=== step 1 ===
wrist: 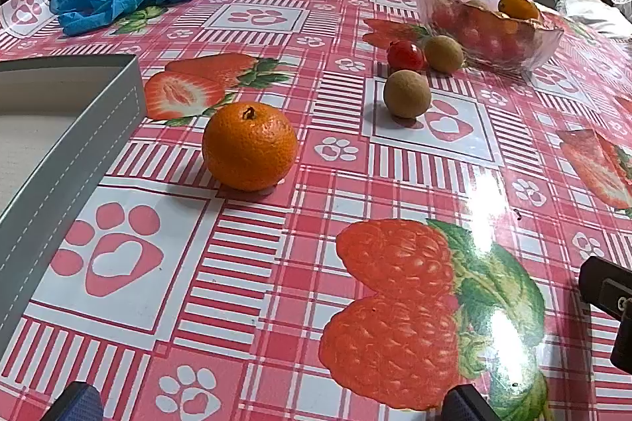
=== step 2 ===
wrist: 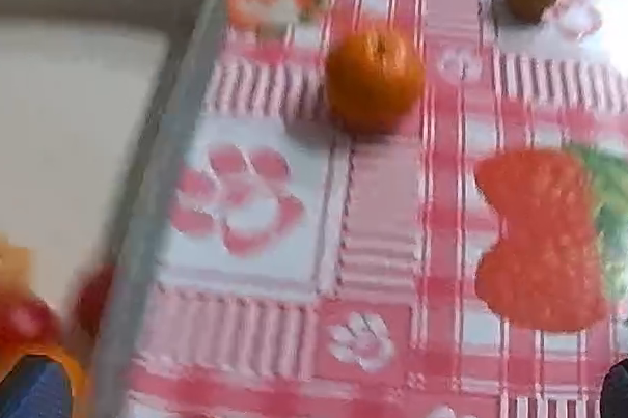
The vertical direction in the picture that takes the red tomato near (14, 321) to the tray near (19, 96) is up.
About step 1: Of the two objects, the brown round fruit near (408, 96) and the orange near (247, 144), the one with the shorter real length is the brown round fruit.
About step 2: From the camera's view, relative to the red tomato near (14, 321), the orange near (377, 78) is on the right.
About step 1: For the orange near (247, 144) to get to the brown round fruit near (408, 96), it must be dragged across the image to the right.
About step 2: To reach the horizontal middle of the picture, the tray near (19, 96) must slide right.
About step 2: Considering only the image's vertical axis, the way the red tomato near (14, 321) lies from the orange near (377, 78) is down.
